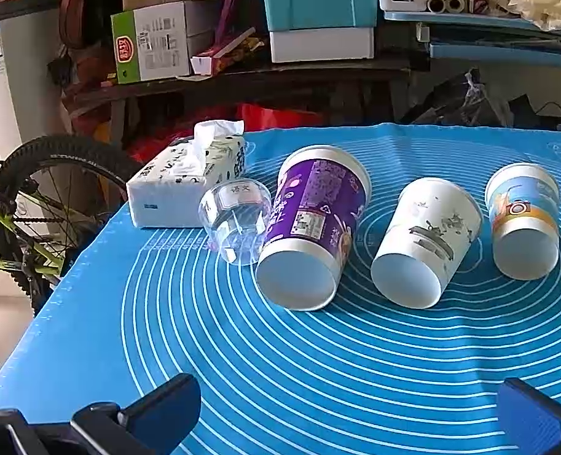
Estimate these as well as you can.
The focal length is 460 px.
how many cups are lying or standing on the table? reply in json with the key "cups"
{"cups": 4}
Depth of the tissue pack at (187, 180) from the viewer?
~40.6 centimetres.
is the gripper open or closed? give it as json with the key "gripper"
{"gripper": "open"}
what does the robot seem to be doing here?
it looks like it's getting ready to pick up or sort the cups on the table.
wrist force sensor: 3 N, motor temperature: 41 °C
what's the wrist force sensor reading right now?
the wrist force sensor reads 3 N.
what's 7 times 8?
it's 56
